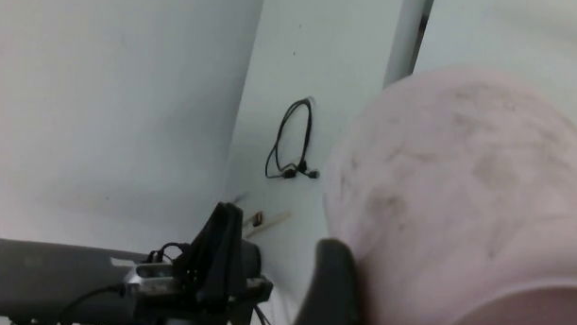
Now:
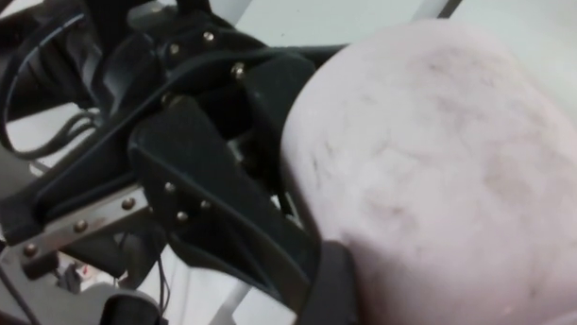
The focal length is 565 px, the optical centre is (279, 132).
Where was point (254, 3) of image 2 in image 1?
[259, 31]
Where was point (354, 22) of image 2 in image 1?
[353, 15]
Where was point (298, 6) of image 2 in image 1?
[298, 19]
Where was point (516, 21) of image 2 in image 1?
out of view
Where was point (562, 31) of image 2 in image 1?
out of view
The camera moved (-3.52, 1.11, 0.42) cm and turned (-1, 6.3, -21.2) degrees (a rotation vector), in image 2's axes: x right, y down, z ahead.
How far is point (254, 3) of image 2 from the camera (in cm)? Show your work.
Same point in image 1: (259, 31)
Lens distortion: small
With the camera's turn undone = (259, 31) rotated by (1, -6.3, 21.2) degrees = (238, 9)
Shift in x = 238 - 254 = -16 px
Pixels from centre = 238 - 279 = -41 px
Depth = (focal length × move right - pixels from centre × move ahead) / shift = (565 × (-3.52) - (-41) × 0.42) / (-16) = (-1988.8 - (-17.22)) / (-16) = -1971.58 / (-16) = 123.2 cm
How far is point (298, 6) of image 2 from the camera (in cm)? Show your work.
Same point in image 1: (298, 19)
Lens distortion: small
With the camera's turn undone = (298, 19) rotated by (1, -6.3, 21.2) degrees = (279, 12)
Shift in x = 279 - 298 = -19 px
Pixels from centre = 279 - 279 = 0 px
Depth = (focal length × move right - pixels from centre × move ahead) / shift = (565 × (-3.52) - 0 × 0.42) / (-19) = (-1988.8 - 0) / (-19) = -1988.8 / (-19) = 104.7 cm
